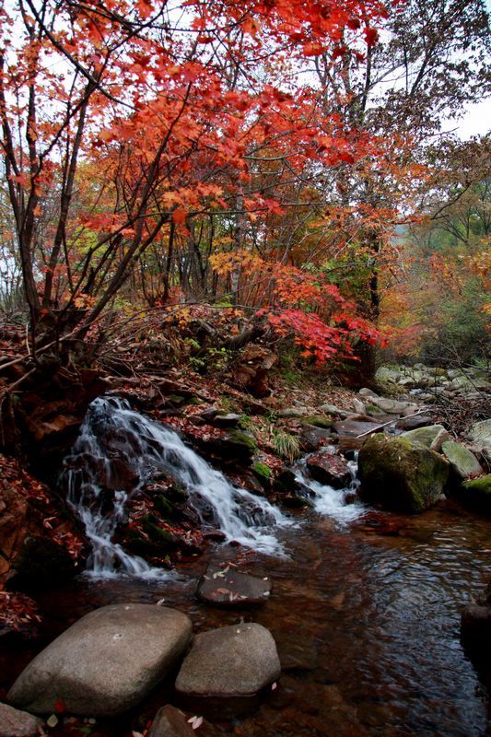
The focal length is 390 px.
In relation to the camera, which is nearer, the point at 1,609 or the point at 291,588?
the point at 1,609

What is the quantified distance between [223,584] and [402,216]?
12.5m

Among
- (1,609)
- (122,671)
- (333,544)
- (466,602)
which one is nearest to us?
(122,671)

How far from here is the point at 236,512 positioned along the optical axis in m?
6.18

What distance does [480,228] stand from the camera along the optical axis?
33.7 metres

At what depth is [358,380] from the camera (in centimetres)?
1655

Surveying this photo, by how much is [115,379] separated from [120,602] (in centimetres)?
433

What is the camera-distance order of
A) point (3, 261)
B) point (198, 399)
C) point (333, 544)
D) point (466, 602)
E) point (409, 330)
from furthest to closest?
point (409, 330) > point (3, 261) > point (198, 399) > point (333, 544) > point (466, 602)

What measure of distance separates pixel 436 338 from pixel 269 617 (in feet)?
69.2

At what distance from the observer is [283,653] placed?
3303 millimetres

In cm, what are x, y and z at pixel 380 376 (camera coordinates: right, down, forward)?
(718, 42, 2081)

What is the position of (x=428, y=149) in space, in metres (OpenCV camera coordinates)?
(6.22, -7.42, 13.32)

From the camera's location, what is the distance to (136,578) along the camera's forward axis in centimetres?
441

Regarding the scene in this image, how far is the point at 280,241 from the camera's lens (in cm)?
1229

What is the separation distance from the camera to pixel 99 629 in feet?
9.86

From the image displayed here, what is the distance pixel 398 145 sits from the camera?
12.5 meters

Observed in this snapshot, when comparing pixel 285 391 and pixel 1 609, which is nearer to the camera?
pixel 1 609

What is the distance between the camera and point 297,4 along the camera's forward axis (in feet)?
10.9

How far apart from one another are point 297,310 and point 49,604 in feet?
29.7

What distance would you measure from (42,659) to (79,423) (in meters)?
2.88

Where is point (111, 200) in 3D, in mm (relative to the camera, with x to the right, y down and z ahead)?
(-3062, -3827, 8938)

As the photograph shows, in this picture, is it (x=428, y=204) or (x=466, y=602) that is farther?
(x=428, y=204)

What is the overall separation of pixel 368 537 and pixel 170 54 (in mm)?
6290
